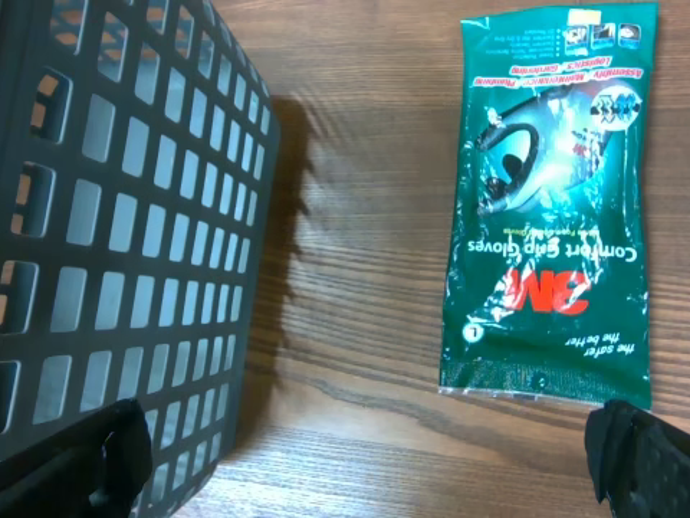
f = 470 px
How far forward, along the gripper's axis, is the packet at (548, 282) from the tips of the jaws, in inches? 8.7
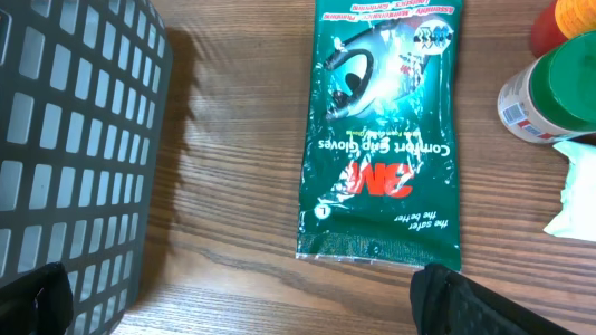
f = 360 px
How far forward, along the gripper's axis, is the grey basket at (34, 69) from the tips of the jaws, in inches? 5.0
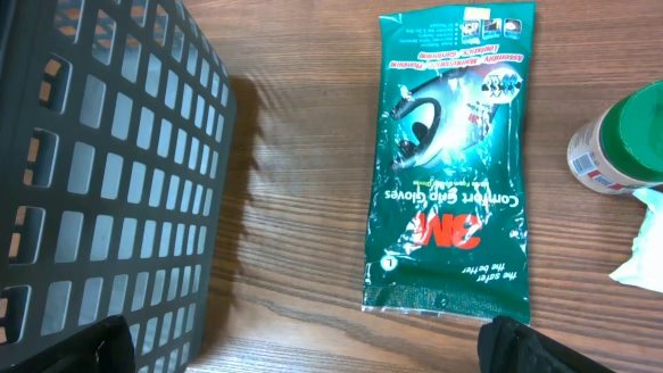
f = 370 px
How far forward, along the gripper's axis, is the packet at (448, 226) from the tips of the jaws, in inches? 8.6
